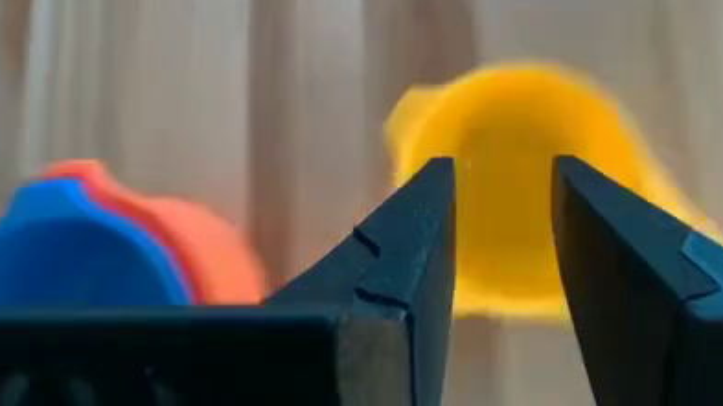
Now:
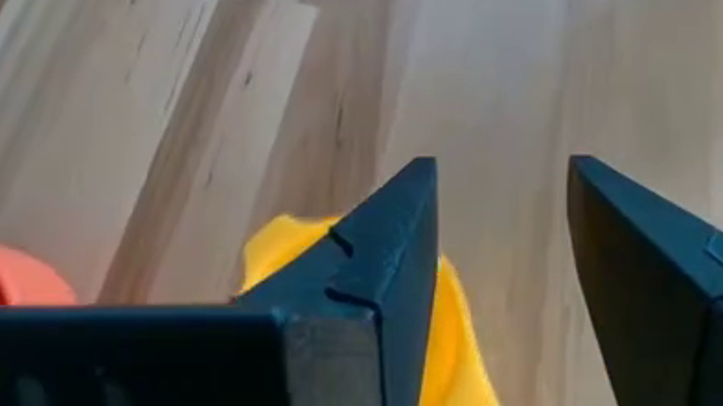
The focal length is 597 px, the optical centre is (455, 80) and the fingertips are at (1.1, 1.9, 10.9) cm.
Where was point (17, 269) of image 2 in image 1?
[178, 214]
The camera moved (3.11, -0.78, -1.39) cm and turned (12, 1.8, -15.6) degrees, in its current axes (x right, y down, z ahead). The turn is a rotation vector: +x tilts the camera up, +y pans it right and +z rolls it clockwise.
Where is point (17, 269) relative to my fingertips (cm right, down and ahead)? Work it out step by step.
In image 1: (178, 214)
Lens distortion: small
With the camera's turn undone = (178, 214) rotated by (-12, -1.8, 15.6) degrees = (92, 264)
Parallax in x = 92 − 17 = 75 px
Pixels from centre = 92 − 455 = -363 px
Depth = (focal length × move right − pixels from centre × move ahead) / parallax = (597 × 3.11 − (-363) × (-1.39)) / 75 = (1856.67 − 504.57) / 75 = 1352.1 / 75 = 18.0 cm
Right of the camera ≈ -13.4 cm
Down from the camera ≈ 5.8 cm
Offset = (right, down, depth) − fingertips = (-13.4, 5.8, 18.0) − (1.1, 1.9, 10.9) = (-14.5, 3.9, 7.1) cm
Between the fingers? no
